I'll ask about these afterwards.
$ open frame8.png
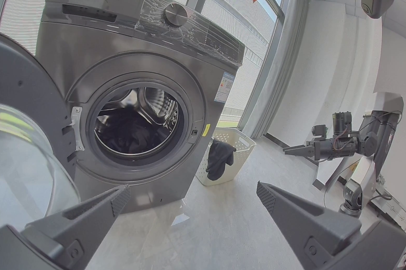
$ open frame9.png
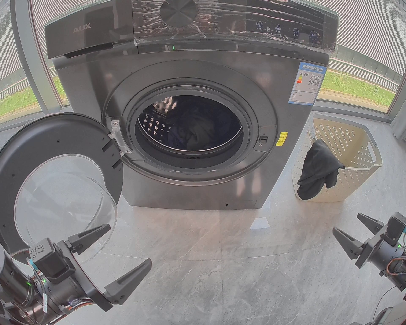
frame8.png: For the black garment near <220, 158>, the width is 15 cm.
